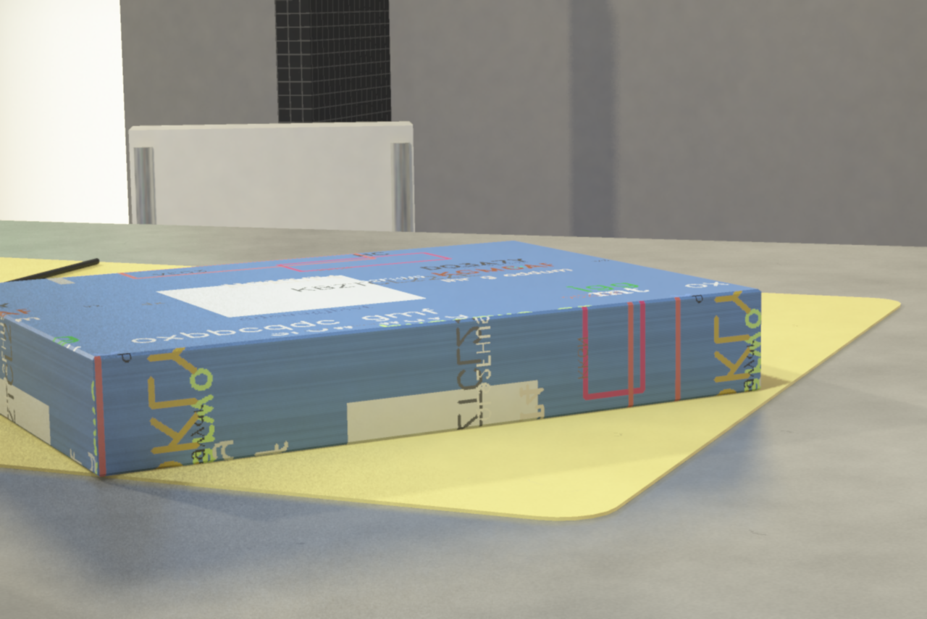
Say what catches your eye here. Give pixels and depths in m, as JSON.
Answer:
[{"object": "box", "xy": [357, 350], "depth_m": 0.550}]

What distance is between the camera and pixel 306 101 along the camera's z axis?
142.63 inches

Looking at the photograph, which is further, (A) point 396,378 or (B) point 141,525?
(A) point 396,378

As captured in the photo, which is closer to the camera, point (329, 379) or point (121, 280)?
point (329, 379)

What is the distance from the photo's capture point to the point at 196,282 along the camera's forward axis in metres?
0.648

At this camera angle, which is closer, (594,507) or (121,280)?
(594,507)

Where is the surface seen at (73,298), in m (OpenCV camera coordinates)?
(-0.120, -0.003, 0.616)

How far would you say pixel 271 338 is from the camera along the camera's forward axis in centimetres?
53.8

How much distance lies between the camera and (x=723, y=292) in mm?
609

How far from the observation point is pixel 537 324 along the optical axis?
0.577m

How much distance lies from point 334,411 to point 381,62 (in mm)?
3405

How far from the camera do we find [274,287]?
63.4 cm

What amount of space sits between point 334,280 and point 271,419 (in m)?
0.115

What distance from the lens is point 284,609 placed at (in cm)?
40.8

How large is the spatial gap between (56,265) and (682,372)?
42.5 centimetres

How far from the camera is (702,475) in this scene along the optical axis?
51.6 centimetres

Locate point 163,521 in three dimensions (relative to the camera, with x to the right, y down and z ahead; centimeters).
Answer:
(-7.2, 5.1, 47.8)

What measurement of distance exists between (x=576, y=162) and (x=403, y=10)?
0.731 m
